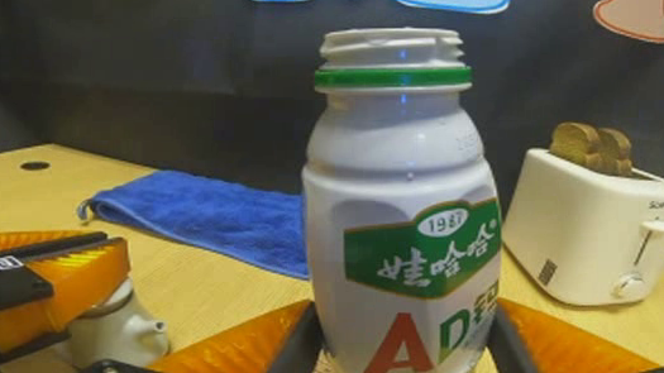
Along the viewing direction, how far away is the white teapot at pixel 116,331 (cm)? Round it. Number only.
18
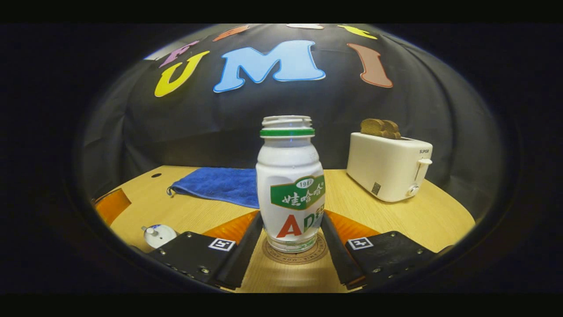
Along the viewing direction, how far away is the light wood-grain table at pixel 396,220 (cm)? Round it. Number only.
18
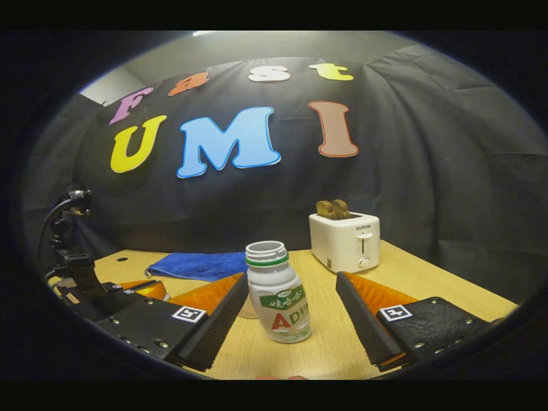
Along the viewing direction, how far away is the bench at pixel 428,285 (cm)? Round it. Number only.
23
